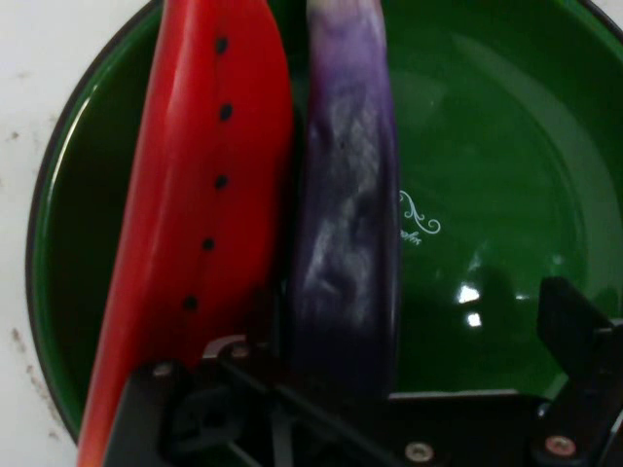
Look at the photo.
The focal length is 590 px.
Query: Find the depth of the plate at [506, 146].
[A] 126 mm
[B] 75 mm
[C] 355 mm
[D] 212 mm
Result: [D] 212 mm
Query: what depth is the melon slice at [209, 195] at
[A] 161 mm
[B] 315 mm
Result: [A] 161 mm
Query: how far away is the eggplant at [347, 215] from the camera in this shot
[A] 79 mm
[B] 369 mm
[C] 799 mm
[D] 170 mm
Result: [D] 170 mm
Query: The eggplant at [347, 215] is how far from the melon slice at [209, 195]?
[A] 28 mm
[B] 20 mm
[C] 40 mm
Result: [C] 40 mm
Query: how far apart the plate at [506, 146] and point [386, 269]
[A] 77 mm
[B] 290 mm
[C] 149 mm
[D] 565 mm
Result: [A] 77 mm
